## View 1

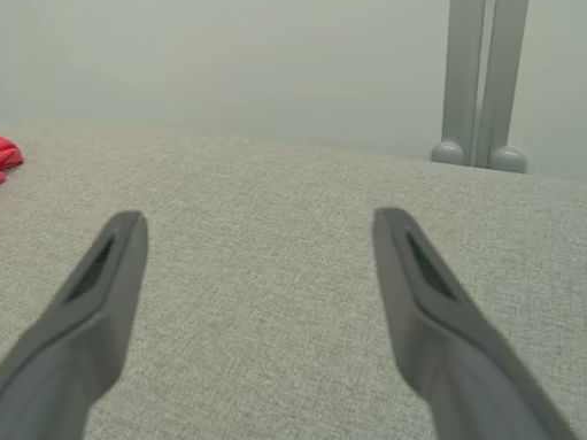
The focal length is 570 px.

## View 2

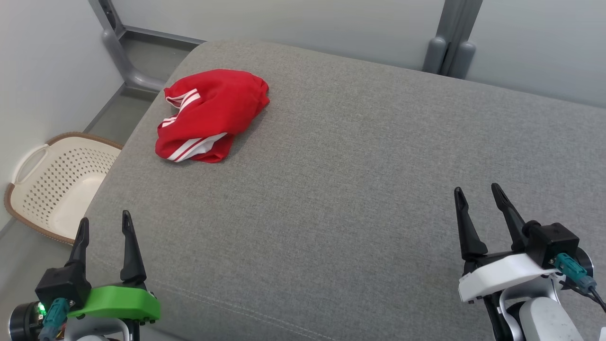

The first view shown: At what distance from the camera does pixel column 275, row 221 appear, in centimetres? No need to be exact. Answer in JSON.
{"estimate_cm": 36}

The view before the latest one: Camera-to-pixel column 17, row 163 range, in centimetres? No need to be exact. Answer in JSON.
{"estimate_cm": 46}

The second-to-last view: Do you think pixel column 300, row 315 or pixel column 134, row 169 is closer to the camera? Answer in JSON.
{"estimate": "pixel column 300, row 315"}

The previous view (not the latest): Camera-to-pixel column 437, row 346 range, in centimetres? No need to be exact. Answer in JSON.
{"estimate_cm": 9}

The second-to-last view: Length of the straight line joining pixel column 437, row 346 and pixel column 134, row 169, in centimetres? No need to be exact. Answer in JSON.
{"estimate_cm": 38}

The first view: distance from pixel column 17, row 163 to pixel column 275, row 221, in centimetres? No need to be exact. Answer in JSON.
{"estimate_cm": 25}

